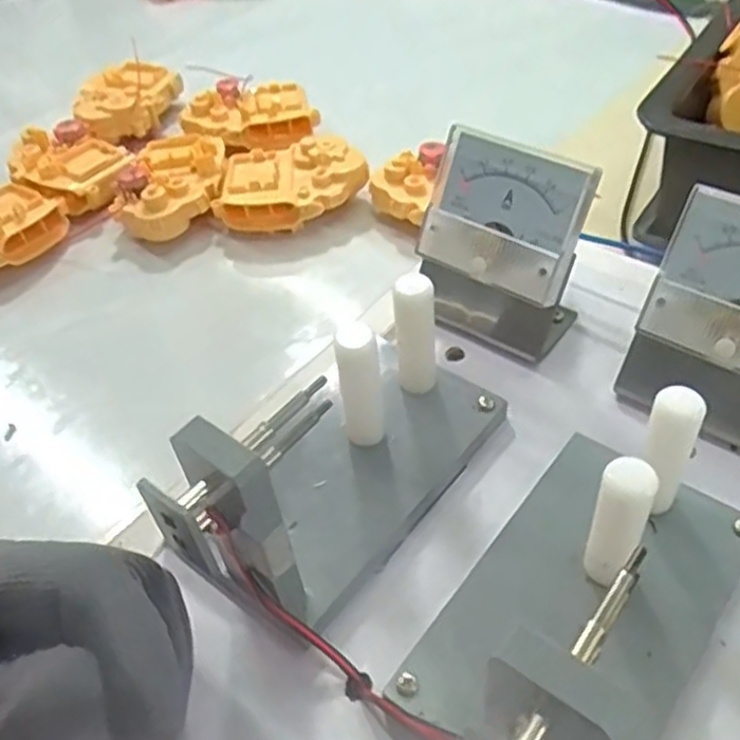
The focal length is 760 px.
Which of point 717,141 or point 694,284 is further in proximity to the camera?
point 717,141

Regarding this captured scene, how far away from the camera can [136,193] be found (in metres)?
0.501

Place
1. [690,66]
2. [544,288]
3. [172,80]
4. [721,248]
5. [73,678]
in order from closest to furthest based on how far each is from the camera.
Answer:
1. [73,678]
2. [721,248]
3. [544,288]
4. [690,66]
5. [172,80]

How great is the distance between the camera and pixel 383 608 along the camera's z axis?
9.88 inches

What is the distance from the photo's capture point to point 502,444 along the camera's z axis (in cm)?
29.1

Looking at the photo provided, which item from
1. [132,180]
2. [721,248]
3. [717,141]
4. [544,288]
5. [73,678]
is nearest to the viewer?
[73,678]

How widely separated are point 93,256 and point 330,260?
16.3 cm

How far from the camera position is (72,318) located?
0.479 m

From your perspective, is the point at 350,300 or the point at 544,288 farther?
the point at 350,300

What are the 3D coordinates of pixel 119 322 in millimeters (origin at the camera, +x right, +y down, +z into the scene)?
(-157, -30, 476)

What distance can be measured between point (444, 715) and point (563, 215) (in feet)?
0.598

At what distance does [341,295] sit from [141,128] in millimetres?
237

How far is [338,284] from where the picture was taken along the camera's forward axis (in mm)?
493

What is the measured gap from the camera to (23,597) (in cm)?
17.4

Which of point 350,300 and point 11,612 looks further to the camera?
point 350,300

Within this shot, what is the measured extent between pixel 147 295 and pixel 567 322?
0.276 m

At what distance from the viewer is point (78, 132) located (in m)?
0.560

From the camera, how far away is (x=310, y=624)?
0.239 m

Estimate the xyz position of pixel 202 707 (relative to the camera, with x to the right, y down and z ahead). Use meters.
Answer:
(-0.051, 0.104, 0.232)

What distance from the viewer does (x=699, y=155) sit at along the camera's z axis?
409 millimetres

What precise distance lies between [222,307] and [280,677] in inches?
11.21

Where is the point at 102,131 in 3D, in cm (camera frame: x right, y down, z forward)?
(-20.2, -18.0, 57.2)

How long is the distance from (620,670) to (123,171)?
1.430 ft
